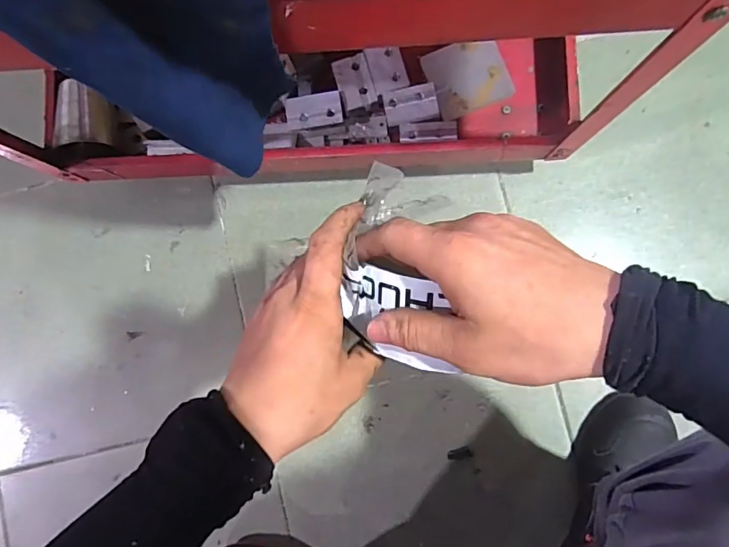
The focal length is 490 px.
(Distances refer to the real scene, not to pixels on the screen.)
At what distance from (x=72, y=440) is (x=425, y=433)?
513mm

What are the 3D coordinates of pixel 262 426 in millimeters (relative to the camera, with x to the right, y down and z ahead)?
(-56, 85, 269)

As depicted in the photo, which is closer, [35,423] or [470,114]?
[470,114]

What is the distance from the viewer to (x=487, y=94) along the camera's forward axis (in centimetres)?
62.5

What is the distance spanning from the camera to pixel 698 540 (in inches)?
9.68

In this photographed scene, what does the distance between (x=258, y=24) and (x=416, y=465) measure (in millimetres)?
575

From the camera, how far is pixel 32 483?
71.6 centimetres

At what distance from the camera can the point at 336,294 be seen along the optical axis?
0.286 m

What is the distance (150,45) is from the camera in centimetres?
28.6

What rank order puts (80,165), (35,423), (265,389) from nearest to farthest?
(265,389) → (80,165) → (35,423)

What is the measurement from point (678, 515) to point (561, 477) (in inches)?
16.86

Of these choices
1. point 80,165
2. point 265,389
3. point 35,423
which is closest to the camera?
point 265,389

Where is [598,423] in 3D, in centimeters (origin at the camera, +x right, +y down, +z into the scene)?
(29.9, 19.2, 62.0)

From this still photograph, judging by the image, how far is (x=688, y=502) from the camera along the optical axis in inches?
10.15

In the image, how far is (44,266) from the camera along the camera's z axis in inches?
29.13

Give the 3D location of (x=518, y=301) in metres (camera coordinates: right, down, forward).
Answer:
(0.071, 0.013, 0.223)

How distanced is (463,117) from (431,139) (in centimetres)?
5.8

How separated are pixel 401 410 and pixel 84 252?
0.523m

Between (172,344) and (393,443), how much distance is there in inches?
13.70

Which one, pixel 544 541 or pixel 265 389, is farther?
pixel 544 541

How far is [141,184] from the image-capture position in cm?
71.3

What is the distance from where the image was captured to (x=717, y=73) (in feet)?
2.210

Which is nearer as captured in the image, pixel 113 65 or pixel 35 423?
pixel 113 65
